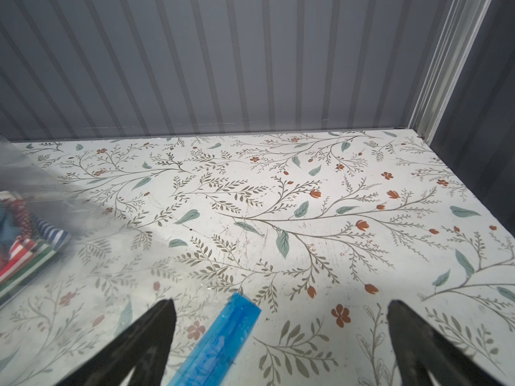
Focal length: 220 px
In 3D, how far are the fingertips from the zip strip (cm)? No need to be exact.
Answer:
12 cm
